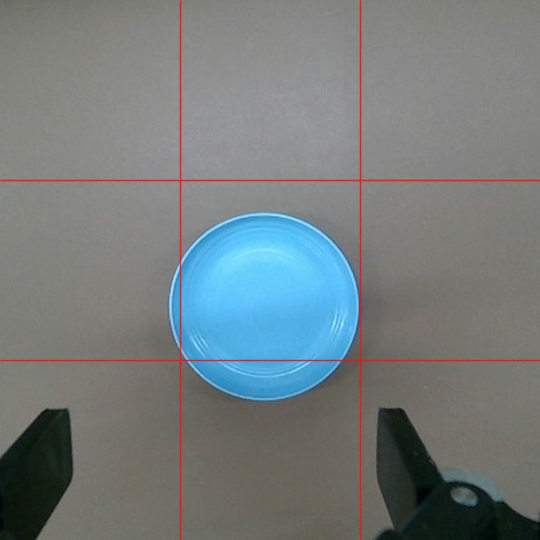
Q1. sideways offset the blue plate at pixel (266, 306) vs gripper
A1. 19mm right

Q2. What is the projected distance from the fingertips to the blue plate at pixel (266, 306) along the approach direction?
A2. approx. 391mm

